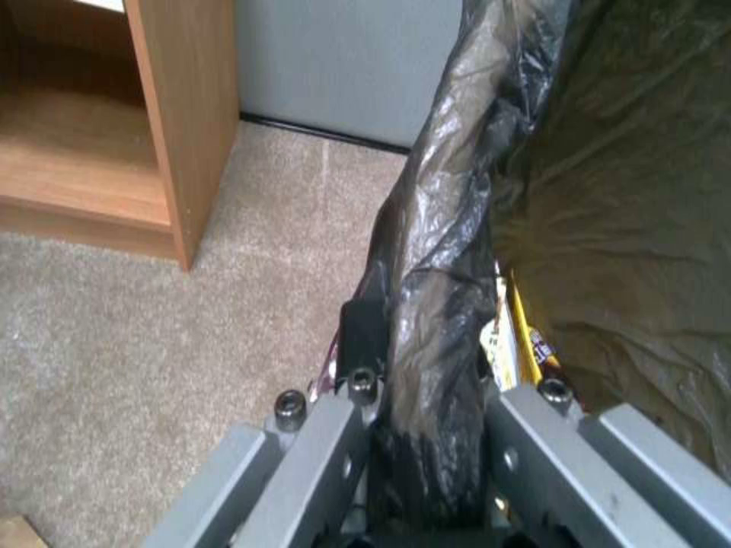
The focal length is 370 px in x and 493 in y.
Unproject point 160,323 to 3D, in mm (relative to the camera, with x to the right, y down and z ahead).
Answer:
(-283, 48, 517)

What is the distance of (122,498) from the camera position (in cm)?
40.8

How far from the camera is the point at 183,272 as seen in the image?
0.562 m

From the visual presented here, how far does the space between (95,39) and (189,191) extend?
360 mm

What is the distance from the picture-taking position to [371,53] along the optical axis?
67.0 centimetres

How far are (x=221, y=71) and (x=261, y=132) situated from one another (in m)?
0.166

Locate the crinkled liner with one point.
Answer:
(435, 251)

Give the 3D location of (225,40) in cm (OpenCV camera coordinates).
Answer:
(-21.8, -27.5, 58.2)

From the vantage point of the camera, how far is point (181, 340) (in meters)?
0.511

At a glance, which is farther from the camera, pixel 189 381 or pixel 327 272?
pixel 327 272

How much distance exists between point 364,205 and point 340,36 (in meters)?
0.224

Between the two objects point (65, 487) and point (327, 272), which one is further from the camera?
point (327, 272)

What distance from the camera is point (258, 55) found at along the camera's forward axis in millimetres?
680

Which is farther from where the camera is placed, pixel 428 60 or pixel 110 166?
pixel 428 60

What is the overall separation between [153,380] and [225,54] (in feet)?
1.268

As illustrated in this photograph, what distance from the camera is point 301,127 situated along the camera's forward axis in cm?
77.5

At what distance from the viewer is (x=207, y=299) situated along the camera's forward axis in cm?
54.9

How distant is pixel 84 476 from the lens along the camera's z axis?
0.413 meters
